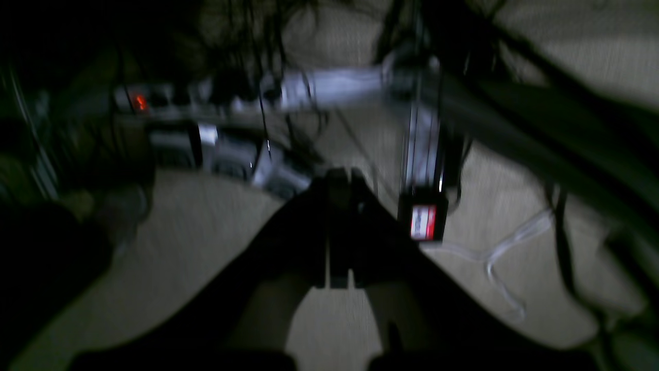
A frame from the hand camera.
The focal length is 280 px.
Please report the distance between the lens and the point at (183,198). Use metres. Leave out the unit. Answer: 0.599
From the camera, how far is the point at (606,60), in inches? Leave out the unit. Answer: 18.0
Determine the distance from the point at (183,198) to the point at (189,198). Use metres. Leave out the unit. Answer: 0.013
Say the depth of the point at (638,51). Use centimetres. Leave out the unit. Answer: 44.8
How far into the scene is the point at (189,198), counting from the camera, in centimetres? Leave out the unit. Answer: 59.8
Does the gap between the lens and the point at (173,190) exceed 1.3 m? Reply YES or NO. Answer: NO
